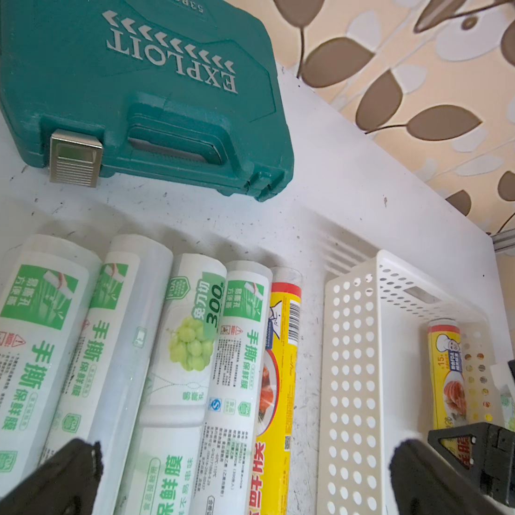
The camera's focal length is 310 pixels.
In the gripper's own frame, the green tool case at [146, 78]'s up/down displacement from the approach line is 109mm up.
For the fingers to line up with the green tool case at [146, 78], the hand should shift 79mm to the left.
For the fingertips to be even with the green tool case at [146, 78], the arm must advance 225mm.
